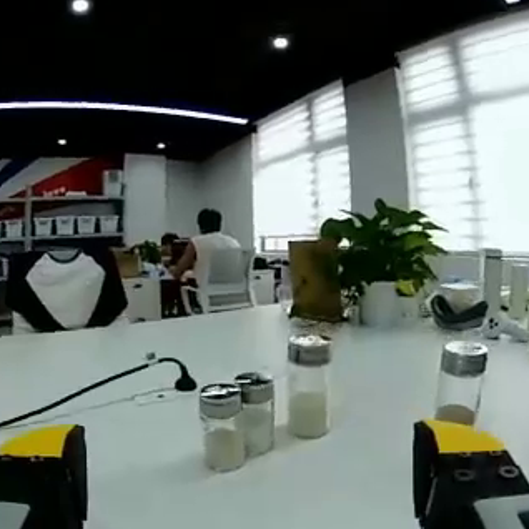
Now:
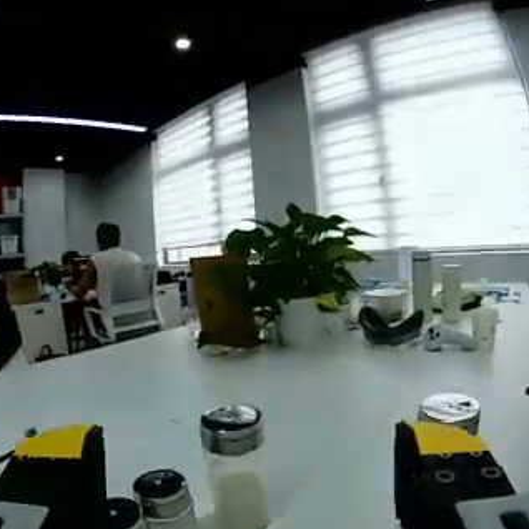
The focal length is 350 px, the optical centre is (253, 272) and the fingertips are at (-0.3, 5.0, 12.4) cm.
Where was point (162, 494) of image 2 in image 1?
[255, 385]
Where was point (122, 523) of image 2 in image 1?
[225, 396]
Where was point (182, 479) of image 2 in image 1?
[270, 381]
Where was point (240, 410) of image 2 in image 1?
[317, 338]
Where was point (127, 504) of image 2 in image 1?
[229, 387]
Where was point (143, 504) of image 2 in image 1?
[241, 390]
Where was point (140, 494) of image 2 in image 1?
[239, 384]
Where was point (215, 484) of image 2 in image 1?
[291, 397]
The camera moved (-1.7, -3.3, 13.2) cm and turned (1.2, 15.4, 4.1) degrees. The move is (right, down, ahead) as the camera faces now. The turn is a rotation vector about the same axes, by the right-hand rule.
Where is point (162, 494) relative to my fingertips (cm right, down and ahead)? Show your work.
In image 1: (255, 385)
Lens distortion: too large to triangulate
Estimated depth ≈ 21.3 cm
Right of the camera ≈ -6.7 cm
Down from the camera ≈ 16.3 cm
Offset = (right, down, depth) − fingertips = (-6.7, 16.3, 21.3) − (-0.3, 5.0, 12.4) = (-6.4, 11.3, 8.9) cm
Would closing now pinch that exact spot? no
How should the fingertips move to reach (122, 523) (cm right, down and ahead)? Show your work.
In image 1: (225, 396)
Lens distortion: too large to triangulate
Estimated depth ≈ 17.6 cm
Right of the camera ≈ -8.7 cm
Down from the camera ≈ 16.6 cm
Offset = (right, down, depth) − fingertips = (-8.7, 16.6, 17.6) − (-0.3, 5.0, 12.4) = (-8.4, 11.6, 5.2) cm
Would closing now pinch that exact spot? no
